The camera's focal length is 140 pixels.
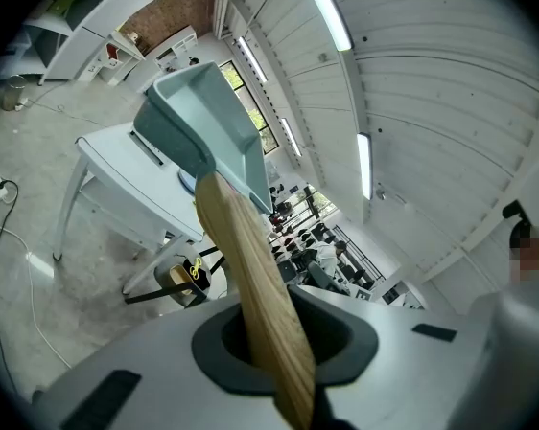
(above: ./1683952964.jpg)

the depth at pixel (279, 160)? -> 5.94 metres
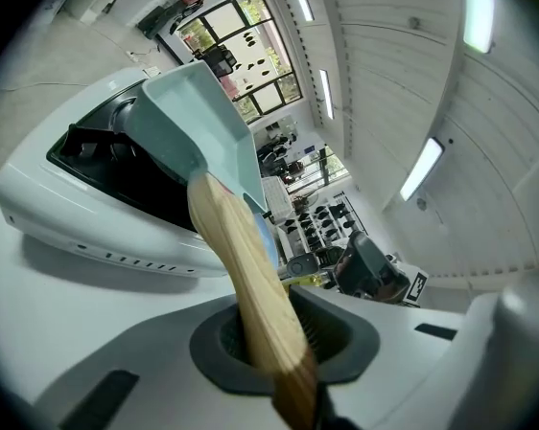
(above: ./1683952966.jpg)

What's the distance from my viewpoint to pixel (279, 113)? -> 4.35 metres
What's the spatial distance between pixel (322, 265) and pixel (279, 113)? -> 4.83 metres
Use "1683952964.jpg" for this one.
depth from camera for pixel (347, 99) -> 1.76 metres
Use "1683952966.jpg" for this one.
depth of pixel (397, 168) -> 2.19 metres
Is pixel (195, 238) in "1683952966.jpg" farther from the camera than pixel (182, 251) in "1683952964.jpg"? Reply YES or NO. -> NO
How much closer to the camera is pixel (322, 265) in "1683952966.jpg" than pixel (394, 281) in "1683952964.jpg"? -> 0.38 metres
